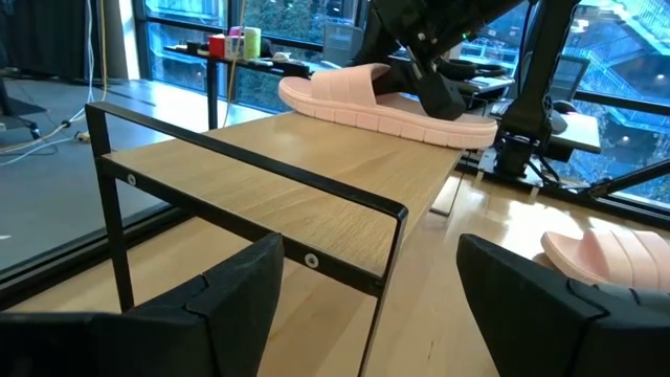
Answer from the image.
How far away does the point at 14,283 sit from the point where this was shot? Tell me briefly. Maybe 28.9cm.
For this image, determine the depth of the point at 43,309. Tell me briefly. I'd estimate 27.9cm.
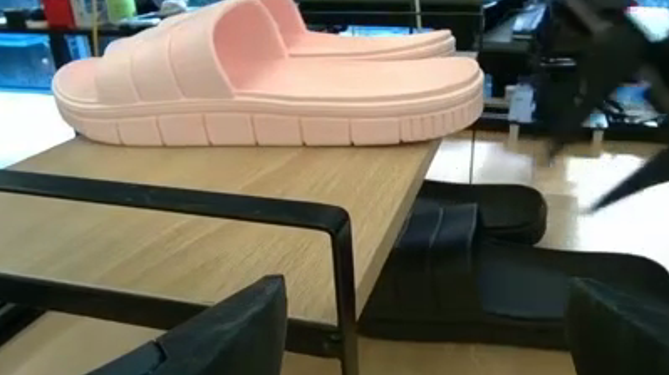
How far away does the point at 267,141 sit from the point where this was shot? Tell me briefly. Maybe 28.5cm.
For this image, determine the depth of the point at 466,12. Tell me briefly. I'd estimate 99.0cm.
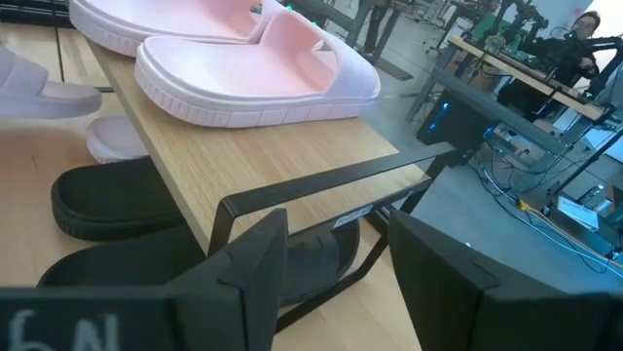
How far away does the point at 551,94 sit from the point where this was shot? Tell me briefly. Maybe 250.4cm.
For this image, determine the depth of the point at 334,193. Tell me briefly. I'd estimate 20.8cm.
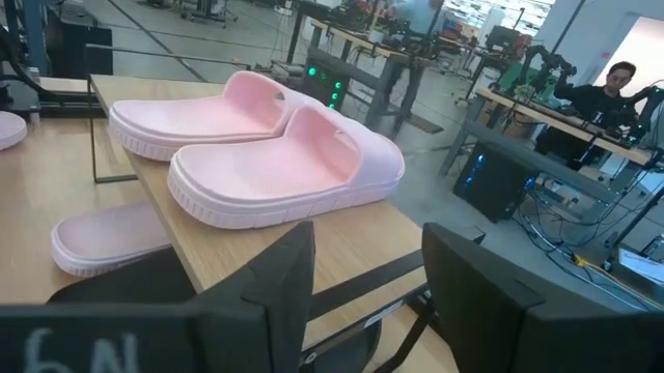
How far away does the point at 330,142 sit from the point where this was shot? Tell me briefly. Maybe 30.8cm.
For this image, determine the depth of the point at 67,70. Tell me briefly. I'd estimate 202.5cm.
